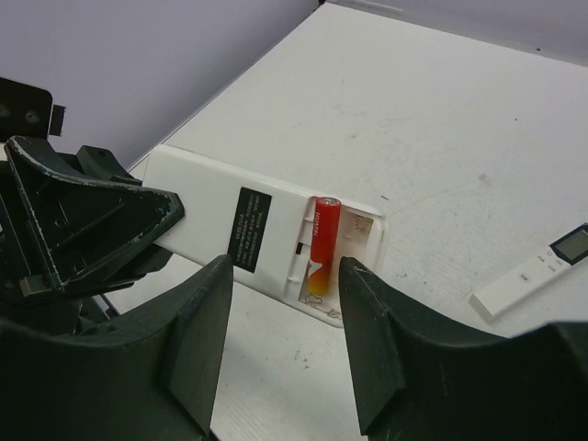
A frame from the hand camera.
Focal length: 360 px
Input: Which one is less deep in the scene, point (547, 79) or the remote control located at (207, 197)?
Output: The remote control located at (207, 197)
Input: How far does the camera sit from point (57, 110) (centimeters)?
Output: 25.9 cm
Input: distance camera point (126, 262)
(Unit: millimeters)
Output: 193 mm
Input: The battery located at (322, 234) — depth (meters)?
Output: 0.150 m
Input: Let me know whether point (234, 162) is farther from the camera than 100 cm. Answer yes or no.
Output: No
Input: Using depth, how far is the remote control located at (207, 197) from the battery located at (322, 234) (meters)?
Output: 0.063 m
